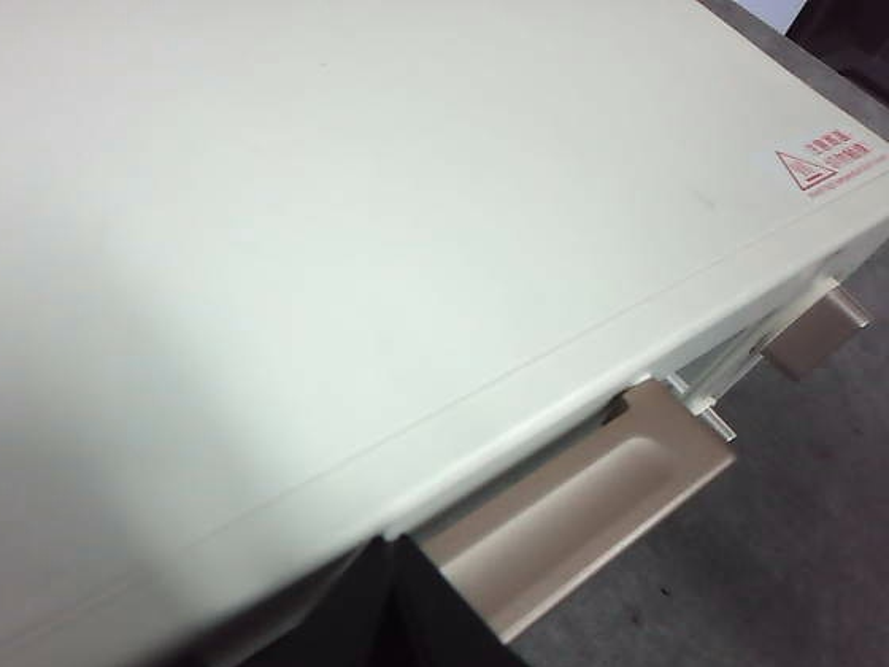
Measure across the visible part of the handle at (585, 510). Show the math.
Real span ≈ 2.2 cm
Edge pixels: (548, 463), (618, 551)
Apparent span = √((618 − 548)² + (551 − 463)²) = 112 px
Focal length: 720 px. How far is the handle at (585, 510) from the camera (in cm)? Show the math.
Depth = focal length × real span ÷ apparent span = 720 × 2.2 ÷ 112 = 14.1 cm
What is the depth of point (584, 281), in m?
0.164
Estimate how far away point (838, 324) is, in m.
0.251
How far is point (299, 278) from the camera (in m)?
0.147
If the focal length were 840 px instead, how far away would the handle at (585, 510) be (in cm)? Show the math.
Depth = focal length × real span ÷ apparent span = 840 × 2.2 ÷ 112 = 16.5 cm
